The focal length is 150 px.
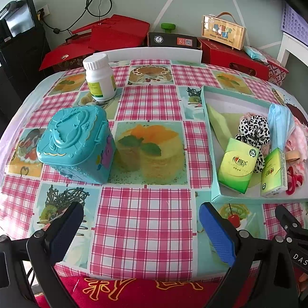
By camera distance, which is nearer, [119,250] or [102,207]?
[119,250]

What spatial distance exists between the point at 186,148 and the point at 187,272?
0.175 metres

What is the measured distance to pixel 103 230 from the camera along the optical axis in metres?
0.155

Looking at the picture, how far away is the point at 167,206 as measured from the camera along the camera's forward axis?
0.577ft

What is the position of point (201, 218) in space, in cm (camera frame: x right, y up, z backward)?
(3.8, -4.8, -9.9)

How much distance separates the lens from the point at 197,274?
121 mm

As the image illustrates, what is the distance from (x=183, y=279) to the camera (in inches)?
4.67

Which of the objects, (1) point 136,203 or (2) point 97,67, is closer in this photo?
(1) point 136,203

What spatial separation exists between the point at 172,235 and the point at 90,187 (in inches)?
5.11

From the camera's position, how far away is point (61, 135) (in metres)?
0.130

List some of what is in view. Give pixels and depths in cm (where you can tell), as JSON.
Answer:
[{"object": "wooden case", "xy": [224, 32]}, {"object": "blue face mask", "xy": [279, 126]}, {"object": "white pill bottle", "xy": [99, 77], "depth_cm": 24.0}, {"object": "shallow teal tray", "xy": [216, 189], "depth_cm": 16.1}, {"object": "teal plastic toy box", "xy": [77, 144], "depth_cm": 12.6}, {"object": "leopard-print scrunchie", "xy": [253, 129], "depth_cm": 17.6}]

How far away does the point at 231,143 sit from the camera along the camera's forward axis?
17.4 cm

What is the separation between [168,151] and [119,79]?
0.829 feet

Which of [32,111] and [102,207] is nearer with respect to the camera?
[102,207]

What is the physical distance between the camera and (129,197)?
0.183 m

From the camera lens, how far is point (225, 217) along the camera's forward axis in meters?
0.164

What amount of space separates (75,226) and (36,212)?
0.160m

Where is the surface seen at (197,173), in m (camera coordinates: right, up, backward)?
(0.063, -0.027, -0.201)
